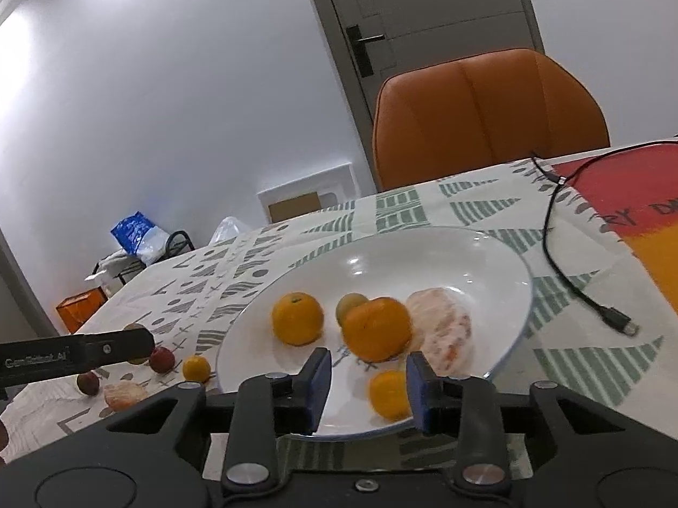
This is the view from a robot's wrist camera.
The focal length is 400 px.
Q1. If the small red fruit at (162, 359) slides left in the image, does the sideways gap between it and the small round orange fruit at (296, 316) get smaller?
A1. no

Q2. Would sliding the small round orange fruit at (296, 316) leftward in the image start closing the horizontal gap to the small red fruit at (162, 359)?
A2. yes

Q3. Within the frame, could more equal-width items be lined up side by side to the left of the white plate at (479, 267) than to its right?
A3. yes

